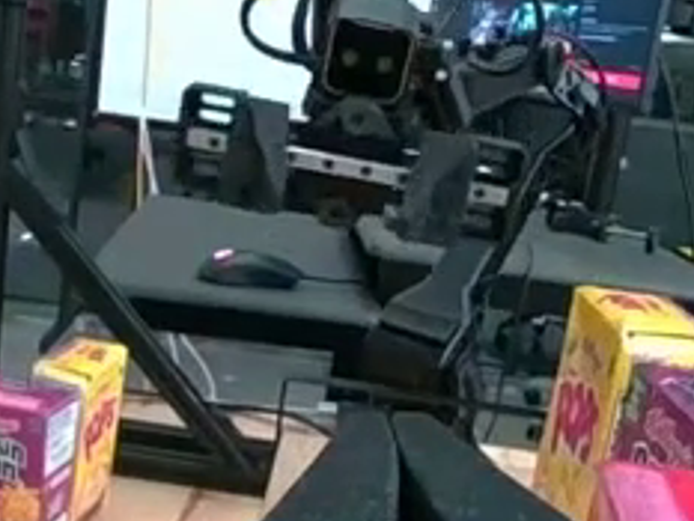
deeper of the spot at (96, 1) and the spot at (284, 331): the spot at (96, 1)
nearer of the spot at (227, 373) and the spot at (132, 445): the spot at (132, 445)
the spot at (108, 439) depth: 70.2 centimetres
the spot at (394, 55) camera depth: 52.1 centimetres
